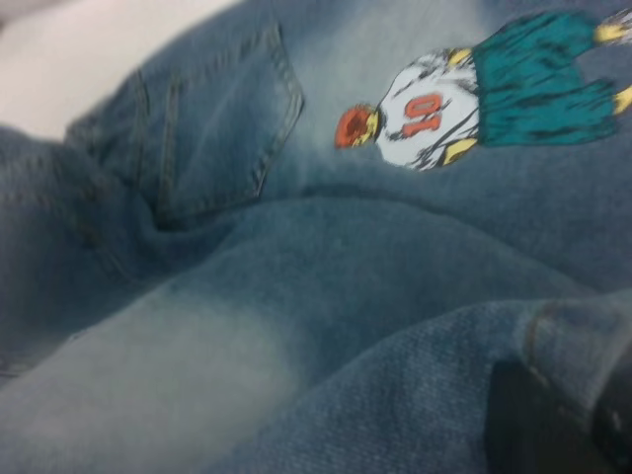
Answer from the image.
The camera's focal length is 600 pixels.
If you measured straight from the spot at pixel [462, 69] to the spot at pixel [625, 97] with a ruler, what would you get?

Approx. 0.079m

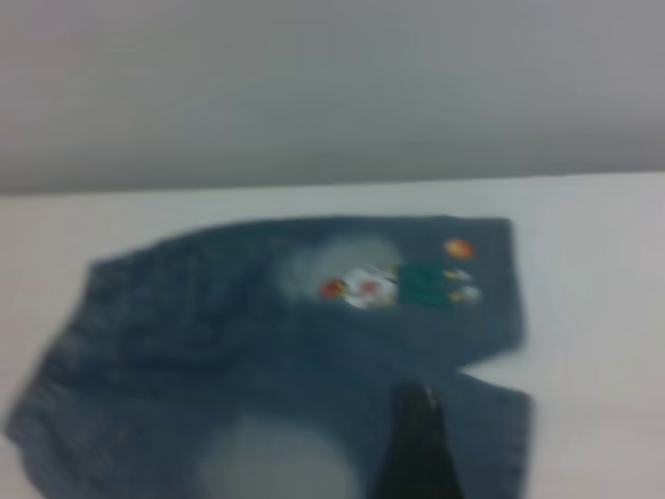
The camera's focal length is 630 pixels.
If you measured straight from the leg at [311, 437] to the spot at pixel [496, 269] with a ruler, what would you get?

Approx. 0.262m

